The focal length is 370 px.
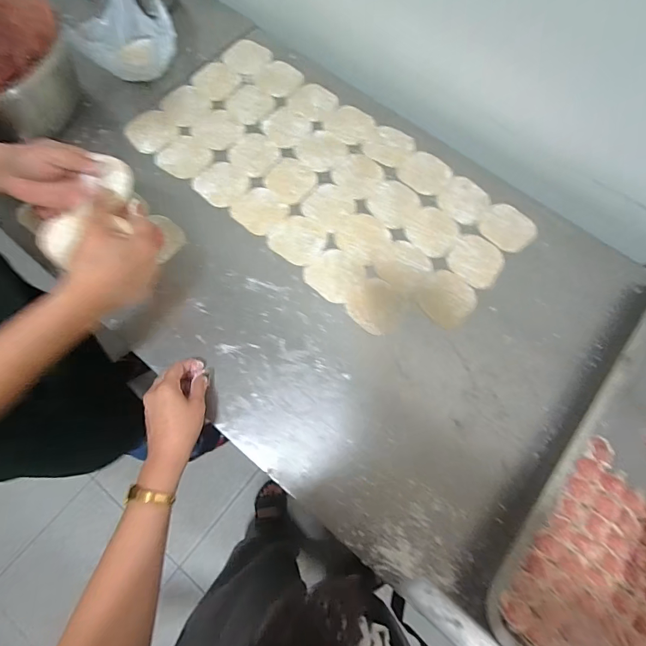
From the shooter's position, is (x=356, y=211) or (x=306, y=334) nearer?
(x=306, y=334)

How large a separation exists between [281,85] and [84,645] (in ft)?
2.634

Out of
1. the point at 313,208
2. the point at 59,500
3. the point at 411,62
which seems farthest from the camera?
the point at 59,500

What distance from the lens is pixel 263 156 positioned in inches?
24.92

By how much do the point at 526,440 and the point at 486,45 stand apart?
2.120ft

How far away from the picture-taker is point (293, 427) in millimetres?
498

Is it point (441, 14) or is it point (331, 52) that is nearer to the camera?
point (441, 14)

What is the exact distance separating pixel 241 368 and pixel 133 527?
0.222 m

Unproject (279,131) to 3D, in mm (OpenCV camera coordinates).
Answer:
(-76, -337, 649)

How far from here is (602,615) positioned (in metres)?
0.410

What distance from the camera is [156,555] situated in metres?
0.348

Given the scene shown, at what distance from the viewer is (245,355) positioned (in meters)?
0.522

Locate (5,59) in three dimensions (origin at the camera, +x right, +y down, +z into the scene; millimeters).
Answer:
(-450, -374, 516)

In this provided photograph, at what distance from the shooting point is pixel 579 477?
1.513ft

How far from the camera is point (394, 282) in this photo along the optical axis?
565mm

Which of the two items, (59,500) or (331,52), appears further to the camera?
(59,500)

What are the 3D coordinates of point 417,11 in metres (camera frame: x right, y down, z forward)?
(0.168, -0.553, 0.658)

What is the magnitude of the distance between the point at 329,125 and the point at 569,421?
0.607m

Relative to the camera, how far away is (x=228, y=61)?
0.698m

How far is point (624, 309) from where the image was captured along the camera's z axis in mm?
569

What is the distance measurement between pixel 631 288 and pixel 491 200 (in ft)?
0.835

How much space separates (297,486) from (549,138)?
2.253 ft

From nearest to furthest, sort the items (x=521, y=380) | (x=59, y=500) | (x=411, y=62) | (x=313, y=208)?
(x=521, y=380), (x=313, y=208), (x=411, y=62), (x=59, y=500)
